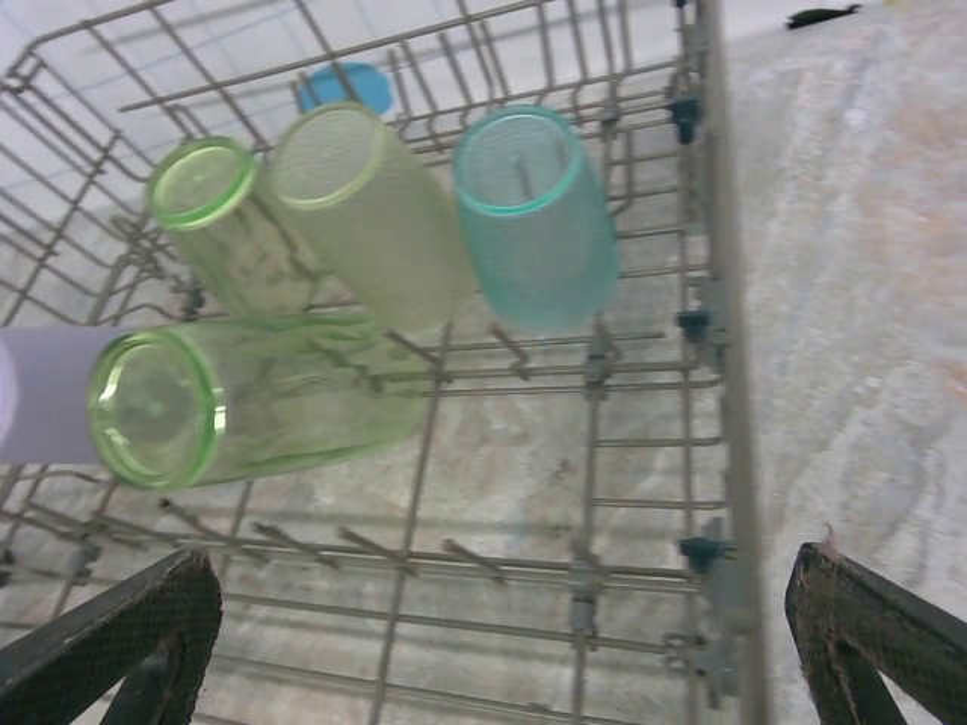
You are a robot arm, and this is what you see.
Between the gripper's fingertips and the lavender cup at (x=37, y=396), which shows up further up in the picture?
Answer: the lavender cup at (x=37, y=396)
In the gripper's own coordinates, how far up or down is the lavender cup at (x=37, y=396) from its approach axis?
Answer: 2.1 inches down
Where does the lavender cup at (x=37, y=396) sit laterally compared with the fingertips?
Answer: 8.0 inches to the left
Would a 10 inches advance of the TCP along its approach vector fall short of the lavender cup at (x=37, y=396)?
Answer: no
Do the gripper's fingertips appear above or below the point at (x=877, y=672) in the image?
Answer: above
